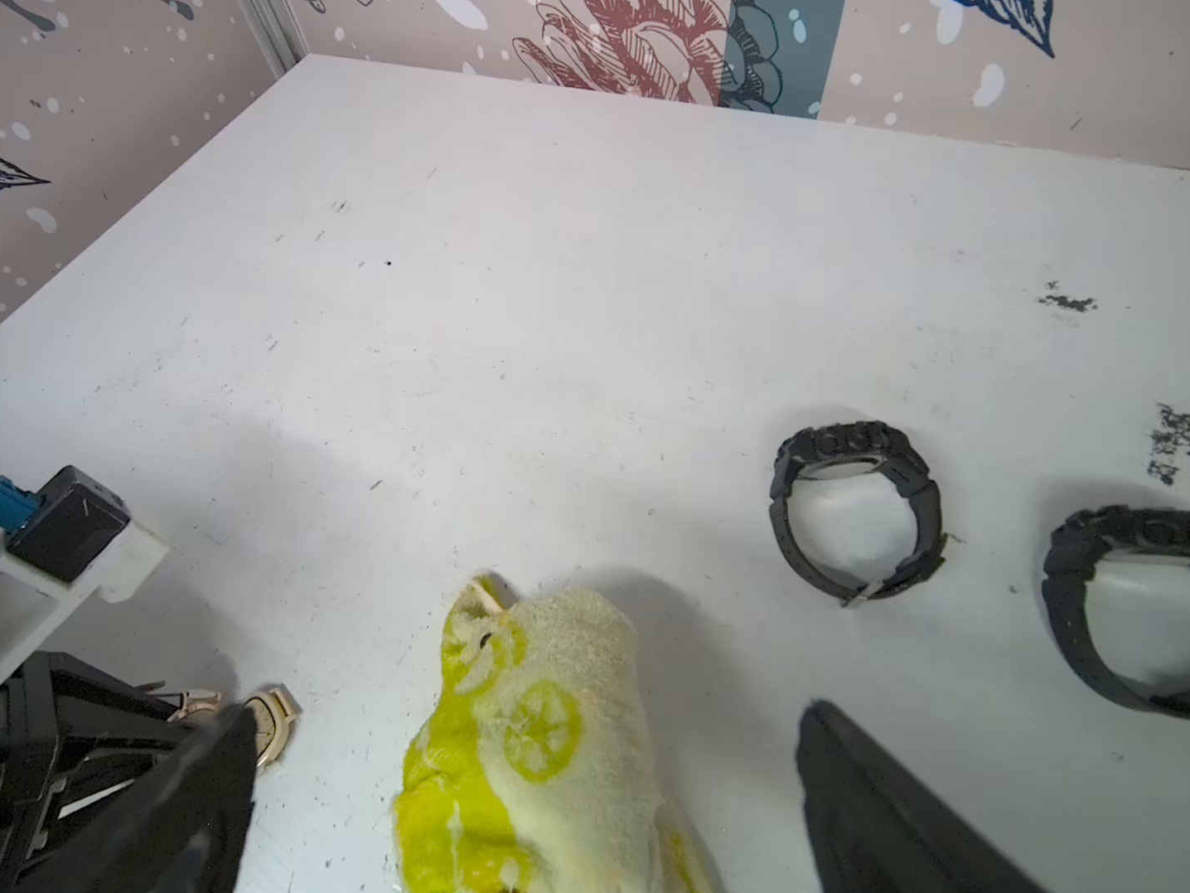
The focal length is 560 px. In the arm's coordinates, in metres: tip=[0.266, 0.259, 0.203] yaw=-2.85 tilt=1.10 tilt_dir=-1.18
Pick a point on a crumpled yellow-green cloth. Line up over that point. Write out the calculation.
Crumpled yellow-green cloth: pixel (538, 740)
Going straight down, the gripper lands at: (590, 787)
Gap right in the image ≈ -0.018 m
Gap up in the image ≈ 0.013 m
Image right, in the arm's axes = (cos(yaw), sin(yaw)) = (cos(-2.85), sin(-2.85)) = (-0.958, -0.287)
Image up, in the arm's axes = (-sin(yaw), cos(yaw)) = (0.287, -0.958)
Move = gap right × image right + gap up × image up = -0.018 × (-0.958, -0.287) + 0.013 × (0.287, -0.958) = (0.021, -0.007) m
New position = tip + move = (0.266, 0.259) + (0.021, -0.007) = (0.287, 0.252) m
Length of the move = √(0.021² + (-0.007)²) = 0.022 m
Already lined up (within 0.02 m)? 0.022 ≥ 0.02, so no
